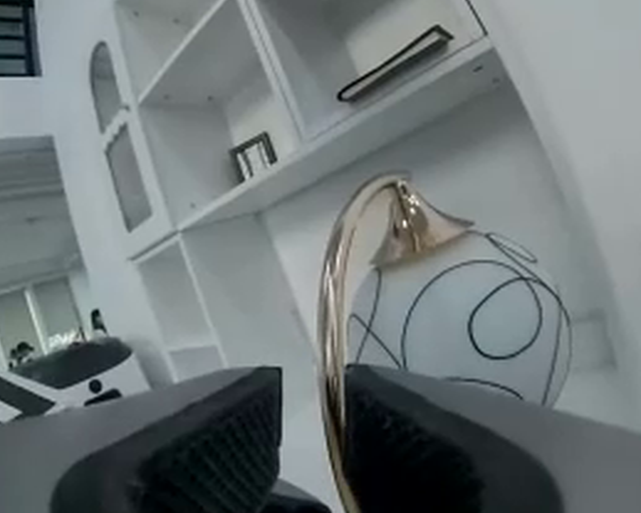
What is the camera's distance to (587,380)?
575 millimetres

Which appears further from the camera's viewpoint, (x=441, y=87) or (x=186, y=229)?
(x=186, y=229)

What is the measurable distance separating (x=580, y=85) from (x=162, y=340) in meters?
1.066

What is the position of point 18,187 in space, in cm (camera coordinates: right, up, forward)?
(-261.0, 49.2, 265.8)

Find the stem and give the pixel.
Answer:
(332, 298)

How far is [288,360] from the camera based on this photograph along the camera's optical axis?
3.062ft

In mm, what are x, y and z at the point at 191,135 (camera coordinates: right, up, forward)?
(-325, 296, 867)

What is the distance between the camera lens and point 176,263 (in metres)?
0.994

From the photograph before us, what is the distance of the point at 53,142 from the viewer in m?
2.051

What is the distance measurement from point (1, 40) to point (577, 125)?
344.0 cm

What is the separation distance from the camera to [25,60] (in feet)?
6.817

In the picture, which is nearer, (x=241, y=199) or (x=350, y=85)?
(x=350, y=85)

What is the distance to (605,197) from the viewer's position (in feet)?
1.452

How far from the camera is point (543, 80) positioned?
44.6 centimetres

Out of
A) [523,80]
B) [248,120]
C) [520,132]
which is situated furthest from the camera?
[248,120]

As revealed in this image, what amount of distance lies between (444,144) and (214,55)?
0.517m

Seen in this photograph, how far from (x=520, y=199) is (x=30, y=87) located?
2812 mm

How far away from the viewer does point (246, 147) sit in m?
0.902
